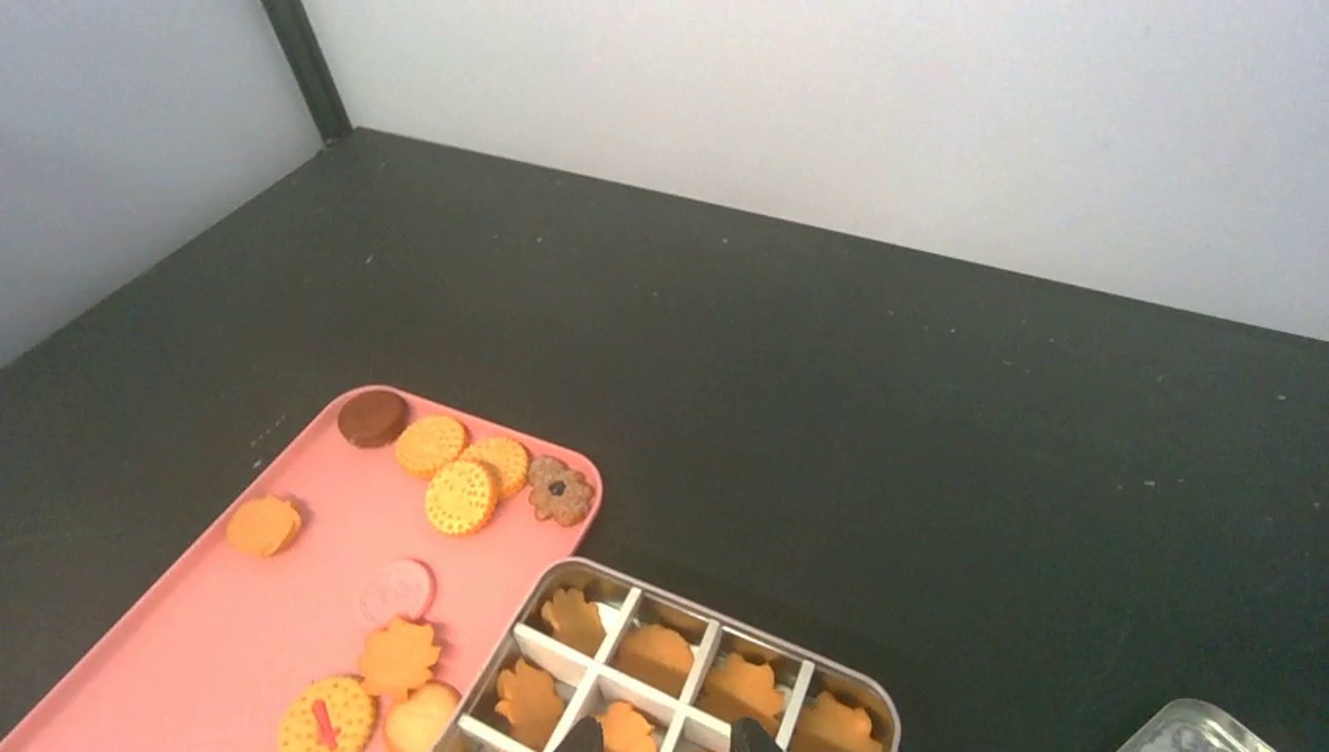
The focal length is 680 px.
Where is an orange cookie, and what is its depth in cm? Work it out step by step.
Position in the image: (431, 442)
Endpoints: (402, 464), (458, 422)
Size in pixels = √((458 − 402)² + (464 − 422)²) = 70 px
True size ≈ 4.5 cm
Distance from the camera = focal length × true size ÷ size in pixels = 680 × 4.5 ÷ 70 = 43.7 cm
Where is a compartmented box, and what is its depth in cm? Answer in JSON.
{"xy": [616, 654], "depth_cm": 33.6}
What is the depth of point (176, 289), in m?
0.612
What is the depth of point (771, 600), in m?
0.383
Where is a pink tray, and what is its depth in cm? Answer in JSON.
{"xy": [246, 625], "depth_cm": 38.7}
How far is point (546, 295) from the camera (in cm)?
57.5
